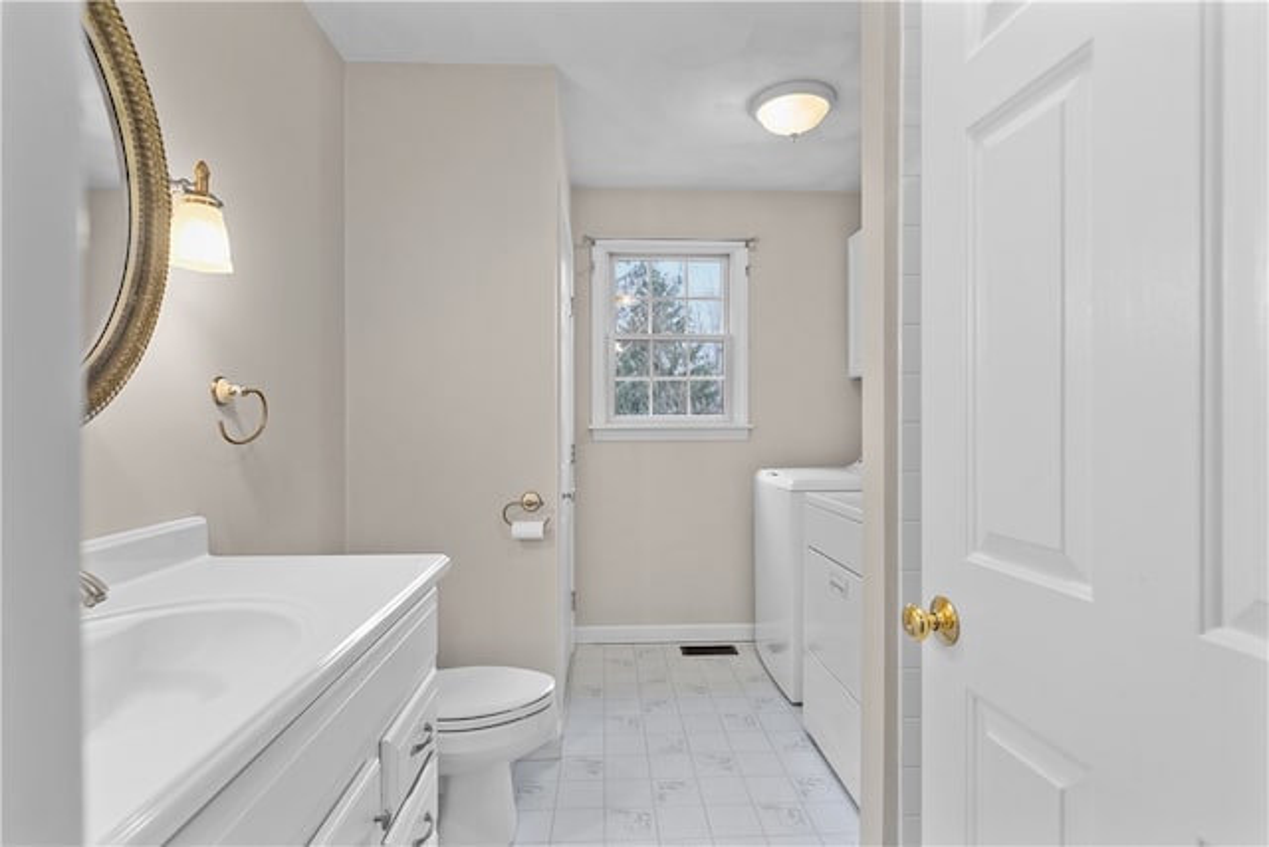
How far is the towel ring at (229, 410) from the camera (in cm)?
153.5
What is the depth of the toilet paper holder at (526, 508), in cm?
230.1
